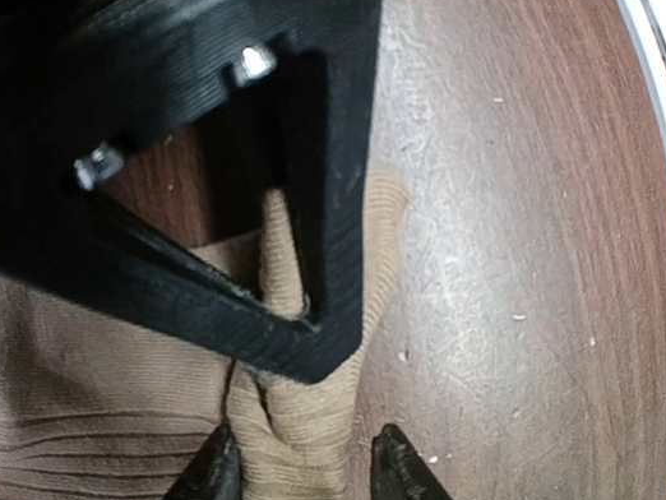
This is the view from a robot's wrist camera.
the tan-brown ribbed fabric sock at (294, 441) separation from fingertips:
0.004 m.
